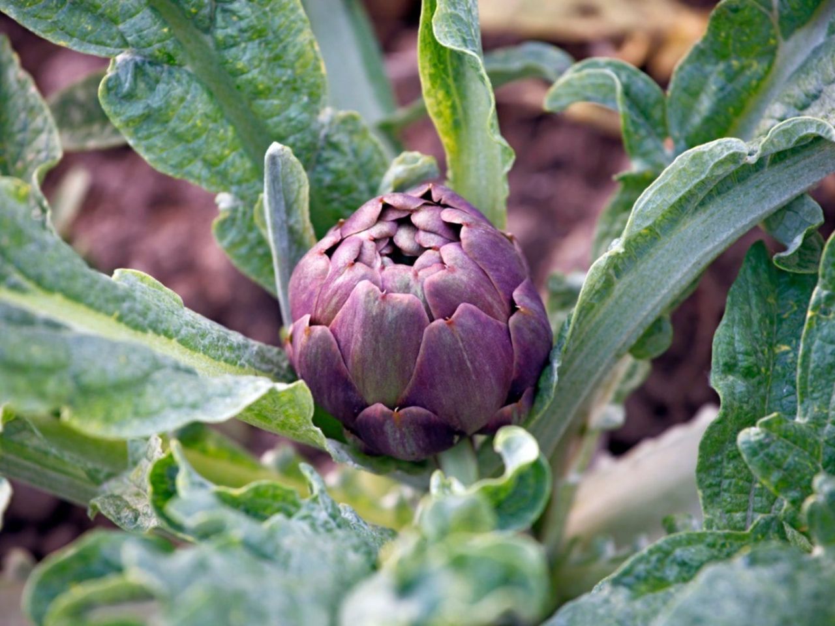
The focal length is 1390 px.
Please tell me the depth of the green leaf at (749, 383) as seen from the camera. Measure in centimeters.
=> 47.3 centimeters
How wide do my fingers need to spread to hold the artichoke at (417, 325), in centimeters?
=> 8.2 centimeters
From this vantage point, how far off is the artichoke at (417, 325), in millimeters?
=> 442 millimeters
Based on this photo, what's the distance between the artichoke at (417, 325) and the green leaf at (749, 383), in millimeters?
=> 119 millimeters
